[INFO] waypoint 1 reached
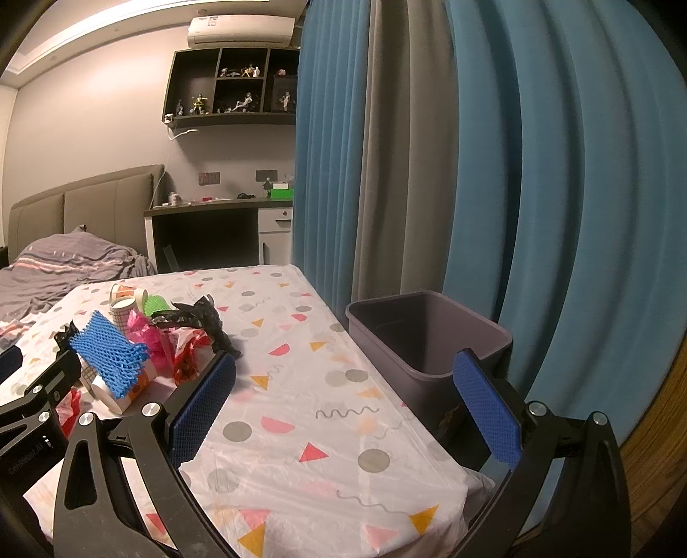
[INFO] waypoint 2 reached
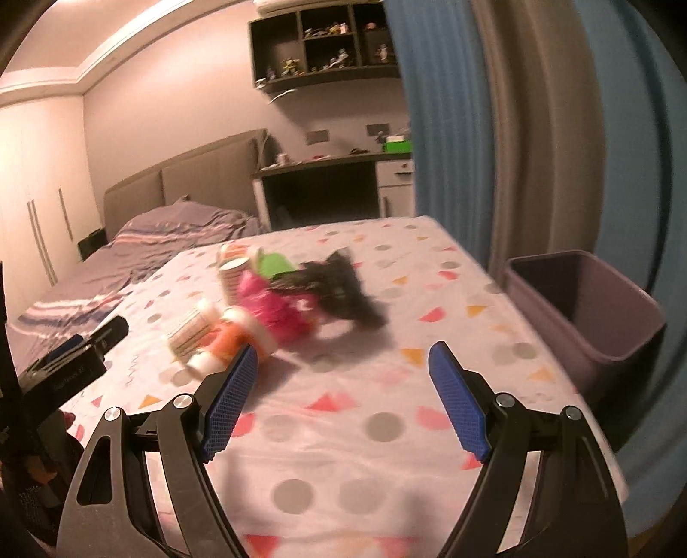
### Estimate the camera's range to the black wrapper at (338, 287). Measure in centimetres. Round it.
27

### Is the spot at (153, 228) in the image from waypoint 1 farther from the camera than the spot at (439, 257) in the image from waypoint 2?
Yes.

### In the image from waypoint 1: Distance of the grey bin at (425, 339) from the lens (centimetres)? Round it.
57

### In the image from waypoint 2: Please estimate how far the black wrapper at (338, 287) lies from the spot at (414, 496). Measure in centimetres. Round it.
20

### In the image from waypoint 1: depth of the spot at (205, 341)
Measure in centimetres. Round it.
29

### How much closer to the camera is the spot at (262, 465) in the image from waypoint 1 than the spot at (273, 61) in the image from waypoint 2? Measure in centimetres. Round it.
117

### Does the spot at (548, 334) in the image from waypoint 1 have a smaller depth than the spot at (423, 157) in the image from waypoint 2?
Yes.

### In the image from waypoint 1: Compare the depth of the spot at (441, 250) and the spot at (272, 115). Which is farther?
spot at (272, 115)

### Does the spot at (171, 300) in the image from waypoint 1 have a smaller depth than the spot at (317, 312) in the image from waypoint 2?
No.

